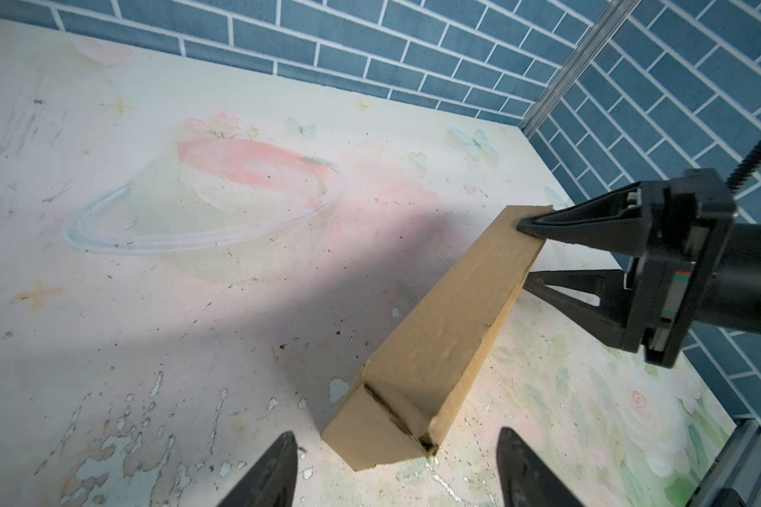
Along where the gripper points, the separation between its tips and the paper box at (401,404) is 0.8 inches.
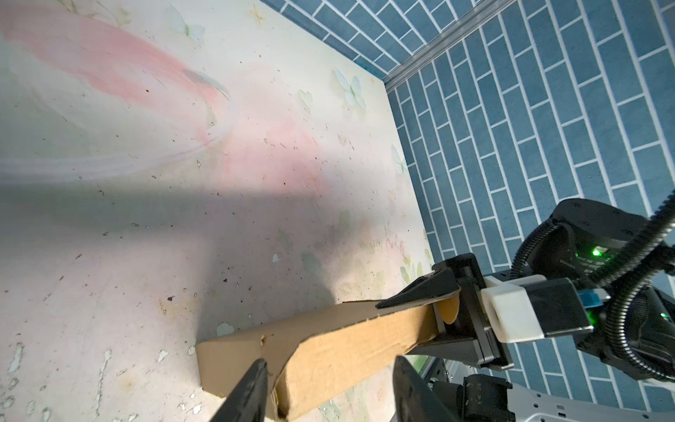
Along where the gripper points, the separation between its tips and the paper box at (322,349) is 1.2 inches.
